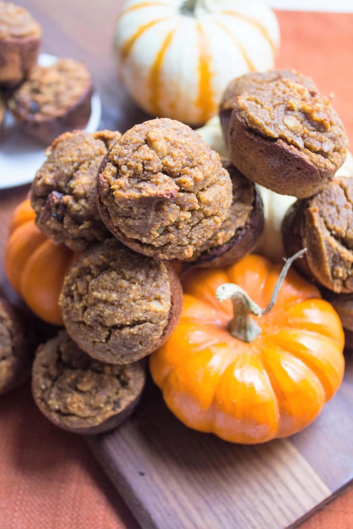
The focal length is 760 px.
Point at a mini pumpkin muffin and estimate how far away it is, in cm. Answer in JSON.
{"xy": [163, 190], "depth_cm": 26.6}
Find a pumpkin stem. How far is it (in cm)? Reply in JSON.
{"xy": [249, 306], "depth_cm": 31.2}
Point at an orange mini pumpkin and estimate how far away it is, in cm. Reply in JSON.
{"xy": [255, 366], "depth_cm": 31.6}
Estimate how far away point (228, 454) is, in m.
0.333
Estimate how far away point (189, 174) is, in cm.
27.3
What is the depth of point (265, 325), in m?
0.332
